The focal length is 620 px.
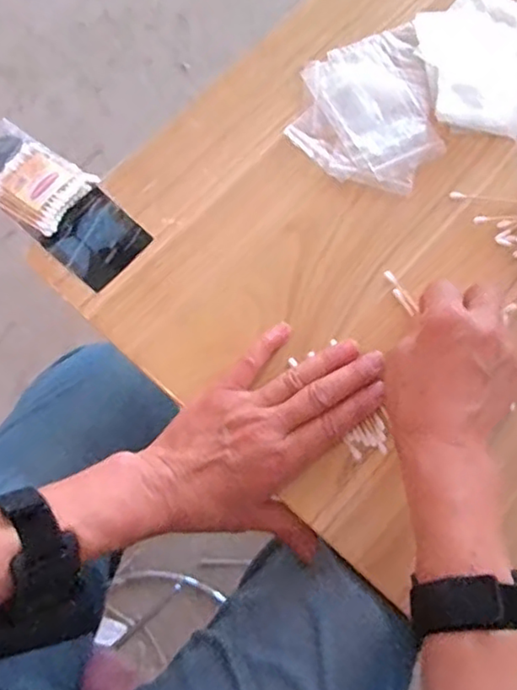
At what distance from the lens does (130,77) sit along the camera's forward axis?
3.847ft

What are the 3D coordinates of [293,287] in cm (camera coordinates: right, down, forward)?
(2.6, -4.4, 46.2)

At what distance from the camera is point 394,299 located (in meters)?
0.46

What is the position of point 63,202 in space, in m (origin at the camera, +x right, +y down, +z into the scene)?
(-0.149, -0.110, 0.475)

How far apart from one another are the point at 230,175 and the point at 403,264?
15.4cm

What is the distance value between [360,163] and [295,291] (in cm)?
12.0

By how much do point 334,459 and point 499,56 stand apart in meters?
0.36

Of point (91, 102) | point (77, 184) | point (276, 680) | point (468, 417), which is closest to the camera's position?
point (468, 417)

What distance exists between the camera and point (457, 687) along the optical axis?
28.2 centimetres

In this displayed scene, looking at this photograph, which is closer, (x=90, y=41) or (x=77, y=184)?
(x=77, y=184)

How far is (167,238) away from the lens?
47.5 cm

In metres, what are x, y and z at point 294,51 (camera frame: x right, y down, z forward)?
(0.031, -0.250, 0.513)

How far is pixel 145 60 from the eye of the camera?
1.17m

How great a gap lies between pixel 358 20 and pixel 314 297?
258mm

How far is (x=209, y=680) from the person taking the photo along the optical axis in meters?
0.42

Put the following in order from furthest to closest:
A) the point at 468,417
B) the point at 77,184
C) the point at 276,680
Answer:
1. the point at 77,184
2. the point at 276,680
3. the point at 468,417

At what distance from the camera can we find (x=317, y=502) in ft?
1.39

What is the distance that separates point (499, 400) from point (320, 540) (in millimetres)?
155

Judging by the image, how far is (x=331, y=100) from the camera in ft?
1.63

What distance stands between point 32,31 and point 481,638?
1254 millimetres

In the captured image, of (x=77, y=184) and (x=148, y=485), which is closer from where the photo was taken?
(x=148, y=485)

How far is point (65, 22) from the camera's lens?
3.827 ft

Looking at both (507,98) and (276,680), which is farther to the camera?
(507,98)
